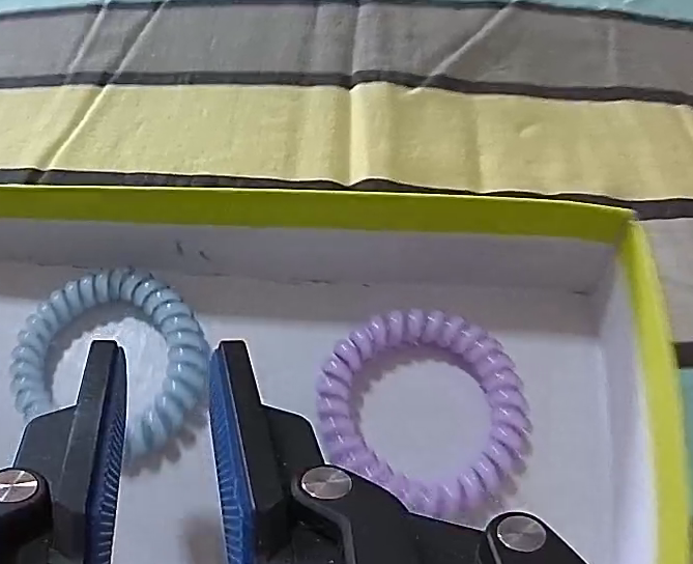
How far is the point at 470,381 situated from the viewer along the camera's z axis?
160 millimetres

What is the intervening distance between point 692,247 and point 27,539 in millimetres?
194

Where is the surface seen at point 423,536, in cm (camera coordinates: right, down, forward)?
(1.2, 3.4, 8.1)

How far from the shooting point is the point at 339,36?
0.236 m

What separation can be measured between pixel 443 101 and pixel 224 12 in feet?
0.335

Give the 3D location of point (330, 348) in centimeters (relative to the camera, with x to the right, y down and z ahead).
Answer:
(-0.4, 1.7, 16.4)

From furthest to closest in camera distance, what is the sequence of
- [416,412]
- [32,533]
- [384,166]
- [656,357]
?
[384,166]
[416,412]
[656,357]
[32,533]

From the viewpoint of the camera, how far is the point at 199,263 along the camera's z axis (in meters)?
0.170

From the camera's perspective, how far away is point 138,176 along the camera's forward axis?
0.200 m

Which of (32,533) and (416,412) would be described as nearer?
(32,533)

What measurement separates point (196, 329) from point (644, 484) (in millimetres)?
117

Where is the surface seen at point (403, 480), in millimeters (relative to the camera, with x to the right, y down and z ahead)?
(15, 45, 143)

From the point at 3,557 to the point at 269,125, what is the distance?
173 millimetres

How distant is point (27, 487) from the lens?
73mm

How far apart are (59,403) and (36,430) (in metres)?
0.071

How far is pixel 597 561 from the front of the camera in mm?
136

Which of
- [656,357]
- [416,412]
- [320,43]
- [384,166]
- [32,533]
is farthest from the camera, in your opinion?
[320,43]

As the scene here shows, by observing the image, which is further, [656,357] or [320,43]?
[320,43]

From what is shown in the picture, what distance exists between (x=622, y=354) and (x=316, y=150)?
11.5 cm

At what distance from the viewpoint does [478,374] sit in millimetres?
158

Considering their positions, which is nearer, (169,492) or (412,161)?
(169,492)

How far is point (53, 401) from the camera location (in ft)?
0.502

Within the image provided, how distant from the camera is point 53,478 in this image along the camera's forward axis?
0.079 metres
